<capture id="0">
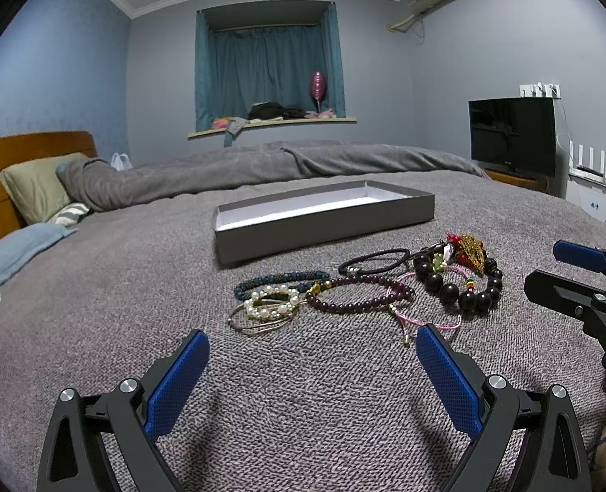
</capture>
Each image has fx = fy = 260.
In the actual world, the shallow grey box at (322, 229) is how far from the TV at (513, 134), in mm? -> The actual distance between the shallow grey box at (322, 229) and the TV at (513, 134) is close to 1582 mm.
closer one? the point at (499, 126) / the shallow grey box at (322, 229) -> Between the point at (499, 126) and the shallow grey box at (322, 229), the one closer to the camera is the shallow grey box at (322, 229).
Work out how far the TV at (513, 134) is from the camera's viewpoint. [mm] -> The distance between the camera and the TV at (513, 134) comes out to 1042 mm.
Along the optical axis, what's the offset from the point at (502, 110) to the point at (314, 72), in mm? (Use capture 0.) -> Measured from the camera, the point at (314, 72) sits behind the point at (502, 110) by 1444 mm.
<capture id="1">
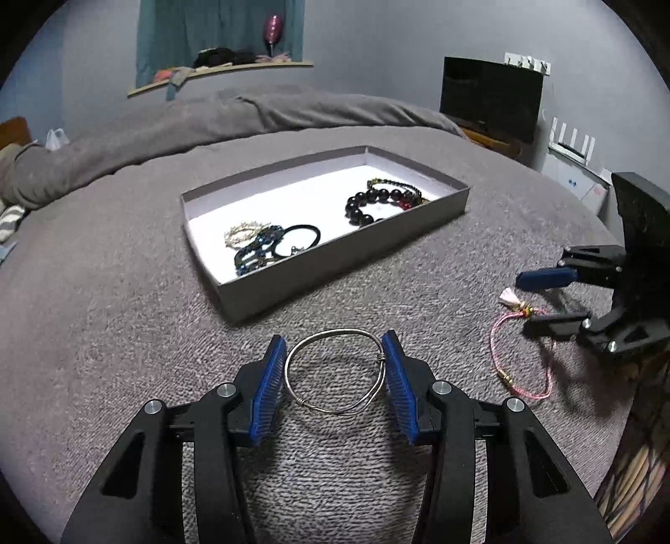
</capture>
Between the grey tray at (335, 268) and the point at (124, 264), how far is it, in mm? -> In the real scene, the point at (124, 264) and the grey tray at (335, 268) are separated by 226 mm, point to point.
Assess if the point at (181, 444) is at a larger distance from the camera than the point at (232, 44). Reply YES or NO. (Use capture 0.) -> NO
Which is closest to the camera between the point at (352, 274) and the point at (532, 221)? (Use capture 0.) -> Weighing the point at (352, 274) against the point at (532, 221) for camera distance, the nearer is the point at (352, 274).
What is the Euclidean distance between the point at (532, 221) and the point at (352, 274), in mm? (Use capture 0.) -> The segment joining the point at (532, 221) and the point at (352, 274) has a length of 328 mm.
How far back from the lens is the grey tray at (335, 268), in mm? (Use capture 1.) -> Along the camera's viewing axis, the grey tray at (335, 268) is 191 mm out.
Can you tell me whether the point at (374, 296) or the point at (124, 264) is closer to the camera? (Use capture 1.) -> Looking at the point at (374, 296) and the point at (124, 264), what sits nearer the lens is the point at (374, 296).
